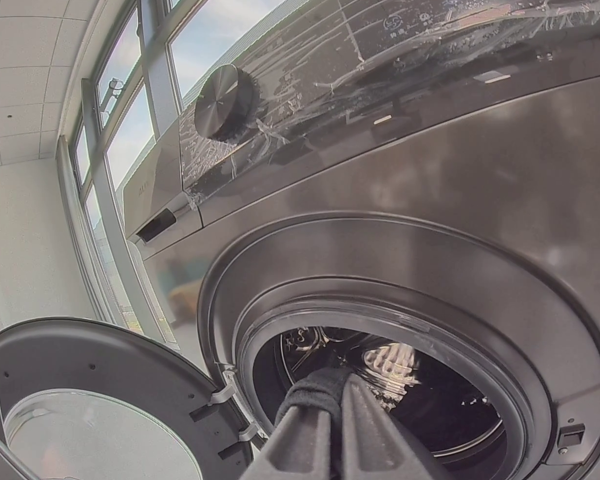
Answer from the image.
(1) From where this photo was taken, how far away is the spot at pixel (x=278, y=226) in centimetres?
Solution: 19.3 cm.
(2) How far off is the spot at pixel (x=506, y=47) from the spot at pixel (x=501, y=140) in centimetres?
Solution: 4.9 cm.
(3) How far back is the spot at pixel (x=365, y=86) relative to the spot at pixel (x=501, y=140), as seen by the camera in centimetres?
Solution: 2.6 cm.
(4) Quick one: depth of the spot at pixel (x=285, y=33) in centimetres?
Solution: 14.7 cm.
(5) Report the depth value at the spot at pixel (x=248, y=329). Use centimetres.
Solution: 25.7 cm.
